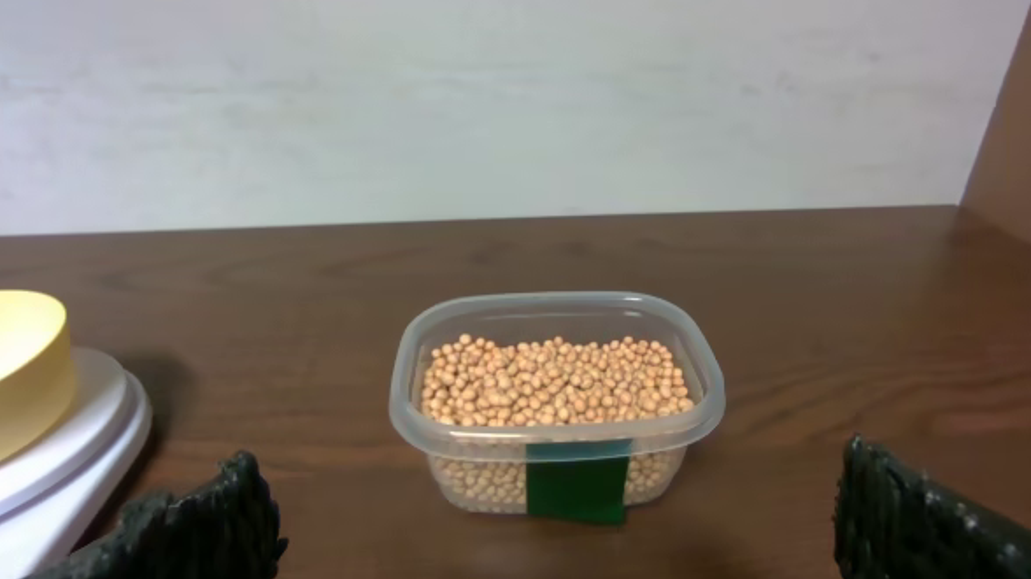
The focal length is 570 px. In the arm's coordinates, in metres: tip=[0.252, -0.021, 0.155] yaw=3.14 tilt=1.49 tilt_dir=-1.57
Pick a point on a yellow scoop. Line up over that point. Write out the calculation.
Yellow scoop: at (30, 372)
Going straight down, the gripper lands: below the picture
Offset right in the picture: about -0.241 m
Offset up in the picture: about 0.149 m
Picture right, in the arm's axes = (cos(yaw), sin(yaw)) = (cos(3.14), sin(3.14)) = (-1.000, 0.002)
Picture up, in the arm's axes = (-sin(yaw), cos(yaw)) = (-0.002, -1.000)
Move = offset right * picture right + offset up * picture up = -0.241 * (-1.000, 0.002) + 0.149 * (-0.002, -1.000) = (0.241, -0.149) m
Target = tip + move = (0.252, -0.021) + (0.241, -0.149) = (0.493, -0.170) m
Length of the move = sqrt(0.241^2 + (-0.149)^2) = 0.283 m
Lined up before the move (within 0.02 m)? 0.283 >= 0.02, so no
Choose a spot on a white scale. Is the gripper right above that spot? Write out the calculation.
White scale: at (49, 486)
Going straight down, the gripper lands: below the picture
Offset right in the picture: about -0.235 m
Offset up in the picture: about 0.125 m
Picture right, in the arm's axes = (cos(yaw), sin(yaw)) = (cos(3.14), sin(3.14)) = (-1.000, 0.002)
Picture up, in the arm's axes = (-sin(yaw), cos(yaw)) = (-0.002, -1.000)
Move = offset right * picture right + offset up * picture up = -0.235 * (-1.000, 0.002) + 0.125 * (-0.002, -1.000) = (0.235, -0.125) m
Target = tip + move = (0.252, -0.021) + (0.235, -0.125) = (0.487, -0.146) m
Length of the move = sqrt(0.235^2 + (-0.125)^2) = 0.266 m
Lined up (within 0.02 m)? 0.266 >= 0.02, so no
